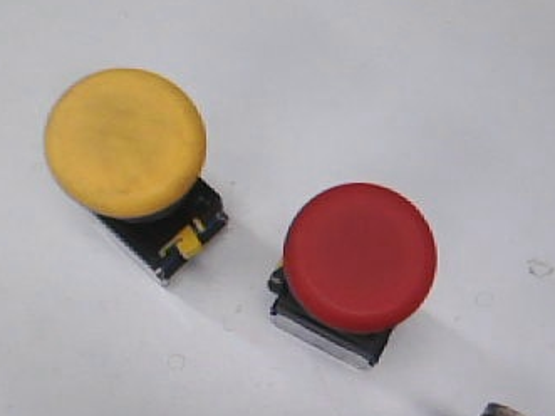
### If this photo were rotated 180 degrees, which would then sit nearer the bottom edge, the red button at (x=359, y=249) or the smooth yellow plastic button at (x=124, y=135)? Return JSON.
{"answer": "the smooth yellow plastic button"}

### If the smooth yellow plastic button at (x=124, y=135) rolls and bumps the red button at (x=359, y=249), does the red button at (x=359, y=249) get pushed right or left as the camera sees it? Return JSON.
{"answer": "right"}

### If a pointer landed on the red button at (x=359, y=249) when it was meant for the smooth yellow plastic button at (x=124, y=135), which direction would correct it, right or left? Return JSON.
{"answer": "left"}

